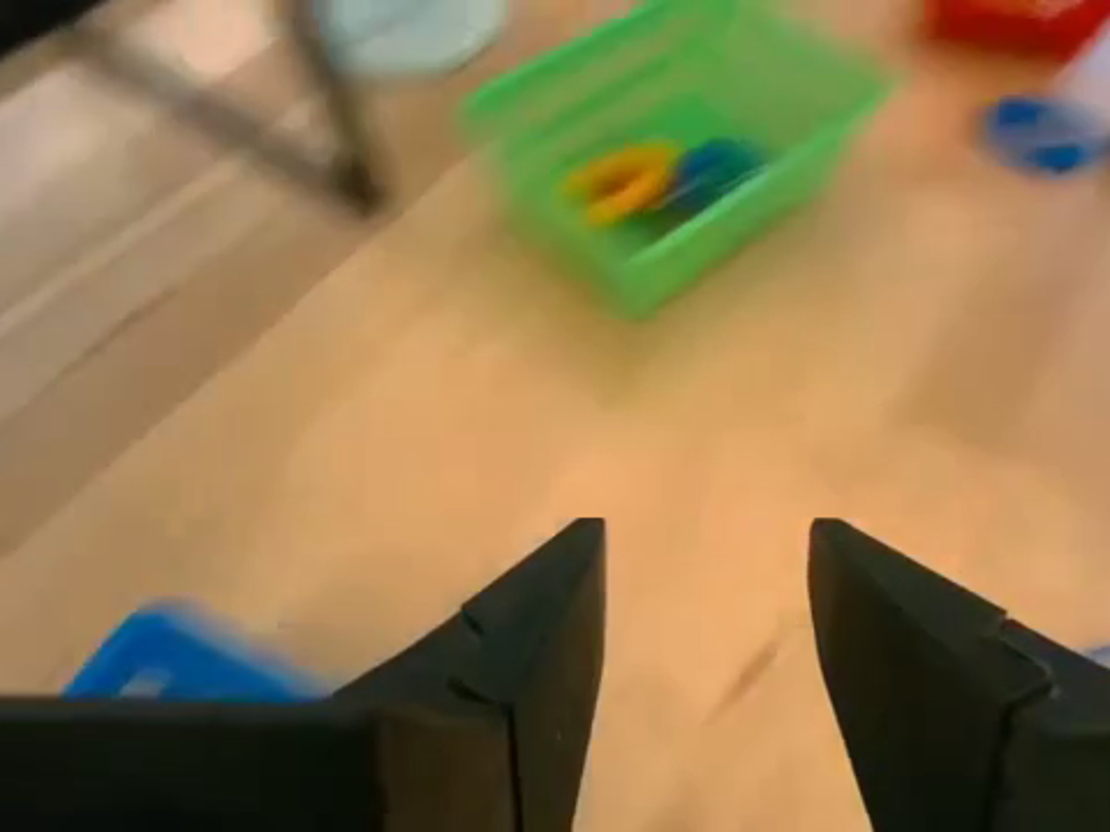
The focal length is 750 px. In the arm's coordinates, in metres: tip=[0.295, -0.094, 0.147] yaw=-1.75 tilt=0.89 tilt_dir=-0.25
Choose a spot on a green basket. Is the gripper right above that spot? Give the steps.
Green basket: pixel (704, 70)
Where the gripper would land: (627, 728)
Gap right in the picture ≈ 0.035 m
Gap up in the picture ≈ 0.308 m
Picture right, in the arm's axes = (cos(yaw), sin(yaw)) = (cos(-1.75), sin(-1.75)) = (-0.178, -0.984)
Picture up, in the arm's axes = (-sin(yaw), cos(yaw)) = (0.984, -0.178)
Move = gap right * picture right + gap up * picture up = 0.035 * (-0.178, -0.984) + 0.308 * (0.984, -0.178) = (0.297, -0.089) m
New position = tip + move = (0.295, -0.094) + (0.297, -0.089) = (0.592, -0.183) m
Distance to move = sqrt(0.297^2 + (-0.089)^2) = 0.310 m
Lined up (within 0.02 m)? 0.310 >= 0.02, so no
